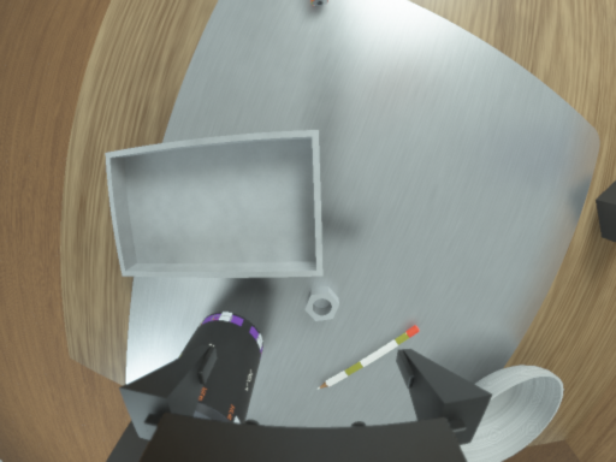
- extra camera distance the nut at (321, 312) compared to the can at (229, 367) (cm): 6
- extra camera distance the bowl at (514, 412) compared to the tray at (219, 207) (cm): 4
- extra camera distance the pencil at (371, 357) compared to pixel (327, 31) (cm): 6
- more distant of pixel (66, 351) / pixel (437, 173): pixel (66, 351)
- estimated depth of pixel (608, 285) (cm): 26
- pixel (484, 240) camera distance (cm): 25
